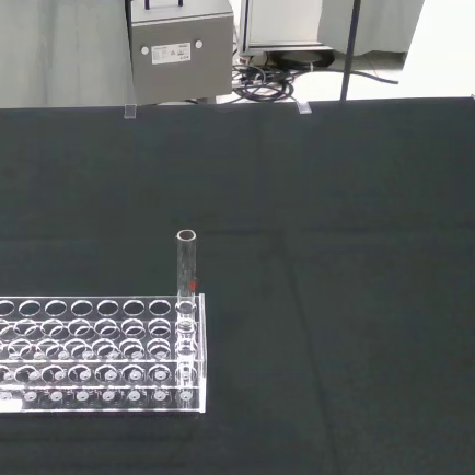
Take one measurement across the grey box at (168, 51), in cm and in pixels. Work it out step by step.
Actual span ≈ 27.0 cm
Edges: (131, 51), (231, 51)
Apparent span = 231 − 131 = 100 px
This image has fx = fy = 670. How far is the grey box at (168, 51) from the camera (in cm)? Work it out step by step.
Depth = focal length × actual span / apparent span = 670 × 27.0 / 100 = 180.9 cm
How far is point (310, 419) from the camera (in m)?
0.601
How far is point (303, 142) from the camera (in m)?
0.968
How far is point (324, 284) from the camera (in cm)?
73.7
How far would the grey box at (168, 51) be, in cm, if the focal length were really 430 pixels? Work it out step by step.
Depth = focal length × actual span / apparent span = 430 × 27.0 / 100 = 116.1 cm
